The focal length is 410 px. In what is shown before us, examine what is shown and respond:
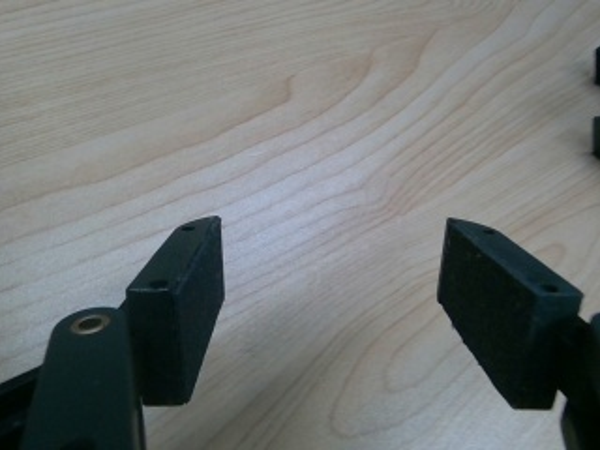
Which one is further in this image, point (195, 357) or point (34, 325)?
point (34, 325)

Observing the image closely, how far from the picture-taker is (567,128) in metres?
0.217

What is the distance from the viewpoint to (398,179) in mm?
171

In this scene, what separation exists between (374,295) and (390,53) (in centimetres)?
14.0

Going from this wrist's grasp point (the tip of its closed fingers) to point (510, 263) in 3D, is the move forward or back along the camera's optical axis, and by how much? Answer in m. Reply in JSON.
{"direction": "back", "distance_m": 0.035}

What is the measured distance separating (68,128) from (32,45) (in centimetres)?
5.0

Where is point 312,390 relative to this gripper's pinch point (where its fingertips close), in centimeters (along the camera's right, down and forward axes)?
(-0.4, 4.2, 0.7)

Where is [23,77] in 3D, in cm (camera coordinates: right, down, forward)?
(-10.9, -5.8, 15.7)

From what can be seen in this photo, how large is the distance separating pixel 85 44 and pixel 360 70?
127 millimetres

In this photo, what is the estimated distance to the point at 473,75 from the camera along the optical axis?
0.733 feet

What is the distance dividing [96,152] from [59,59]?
0.053 metres

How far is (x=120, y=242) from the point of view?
0.430 ft

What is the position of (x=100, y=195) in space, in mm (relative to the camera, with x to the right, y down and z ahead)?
(-69, -10, 138)

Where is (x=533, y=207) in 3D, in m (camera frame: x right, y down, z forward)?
(0.103, -0.008, 0.180)

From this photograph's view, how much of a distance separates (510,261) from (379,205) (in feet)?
0.277

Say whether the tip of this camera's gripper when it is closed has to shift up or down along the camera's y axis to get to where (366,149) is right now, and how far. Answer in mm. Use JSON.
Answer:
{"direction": "up", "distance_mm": 40}

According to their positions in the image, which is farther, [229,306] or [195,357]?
[229,306]

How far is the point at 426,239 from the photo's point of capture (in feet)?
0.519

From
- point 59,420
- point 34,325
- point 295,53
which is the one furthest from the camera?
point 295,53

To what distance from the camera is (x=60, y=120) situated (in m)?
0.150

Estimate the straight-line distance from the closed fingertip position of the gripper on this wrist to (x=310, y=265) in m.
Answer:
0.029

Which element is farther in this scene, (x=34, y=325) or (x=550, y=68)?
(x=550, y=68)

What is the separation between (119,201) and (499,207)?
15.2 cm

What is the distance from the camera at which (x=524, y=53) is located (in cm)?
24.8

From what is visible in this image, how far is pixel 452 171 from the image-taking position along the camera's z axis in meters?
0.181

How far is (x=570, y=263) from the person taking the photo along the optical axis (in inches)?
6.63

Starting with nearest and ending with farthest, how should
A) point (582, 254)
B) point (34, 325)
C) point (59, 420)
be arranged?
point (59, 420) → point (34, 325) → point (582, 254)
